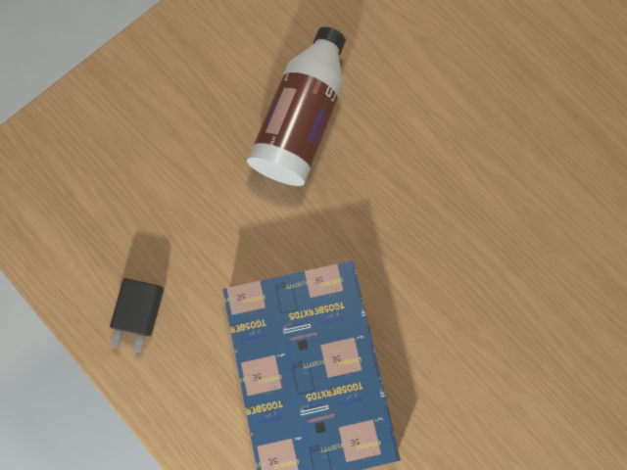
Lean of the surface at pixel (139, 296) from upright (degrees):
90
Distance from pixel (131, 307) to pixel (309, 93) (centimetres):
26
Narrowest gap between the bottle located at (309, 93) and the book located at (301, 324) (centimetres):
8
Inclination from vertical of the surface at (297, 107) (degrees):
89
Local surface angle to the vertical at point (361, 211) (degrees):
90
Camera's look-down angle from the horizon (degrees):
79
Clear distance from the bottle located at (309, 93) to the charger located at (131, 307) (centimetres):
14
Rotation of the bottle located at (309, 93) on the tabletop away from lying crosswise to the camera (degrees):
69
